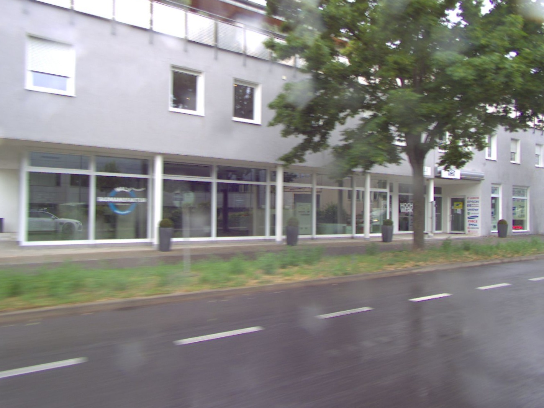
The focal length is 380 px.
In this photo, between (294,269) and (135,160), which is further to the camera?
(135,160)

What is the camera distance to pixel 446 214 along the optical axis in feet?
82.6

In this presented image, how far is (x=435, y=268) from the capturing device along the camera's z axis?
9159mm

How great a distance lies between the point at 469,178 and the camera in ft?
76.7

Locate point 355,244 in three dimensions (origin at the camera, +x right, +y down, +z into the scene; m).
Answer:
(3.20, 1.51, 14.99)

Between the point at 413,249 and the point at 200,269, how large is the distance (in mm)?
6973

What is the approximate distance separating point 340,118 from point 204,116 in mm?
4914

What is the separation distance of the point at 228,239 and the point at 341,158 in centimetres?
656

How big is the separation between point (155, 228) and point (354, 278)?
723 cm

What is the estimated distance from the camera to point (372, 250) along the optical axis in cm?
1147

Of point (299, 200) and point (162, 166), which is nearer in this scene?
point (162, 166)

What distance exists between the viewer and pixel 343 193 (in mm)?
22756

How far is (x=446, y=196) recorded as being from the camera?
82.6ft

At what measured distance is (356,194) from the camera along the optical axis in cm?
2193

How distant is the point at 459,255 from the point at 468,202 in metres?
15.2

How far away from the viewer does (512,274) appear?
8357mm

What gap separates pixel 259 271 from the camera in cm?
730

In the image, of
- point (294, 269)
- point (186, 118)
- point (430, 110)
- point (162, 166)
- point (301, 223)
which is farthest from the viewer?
point (301, 223)

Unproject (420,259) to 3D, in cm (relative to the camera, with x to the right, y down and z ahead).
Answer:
(371, 133, 984)

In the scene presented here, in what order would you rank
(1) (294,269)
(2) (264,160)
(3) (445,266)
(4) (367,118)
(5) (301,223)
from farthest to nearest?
1. (5) (301,223)
2. (2) (264,160)
3. (4) (367,118)
4. (3) (445,266)
5. (1) (294,269)

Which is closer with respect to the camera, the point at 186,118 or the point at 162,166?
the point at 186,118

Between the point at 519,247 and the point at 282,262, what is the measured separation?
842cm

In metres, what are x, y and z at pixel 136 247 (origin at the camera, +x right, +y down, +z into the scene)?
(-4.32, 1.34, 11.72)
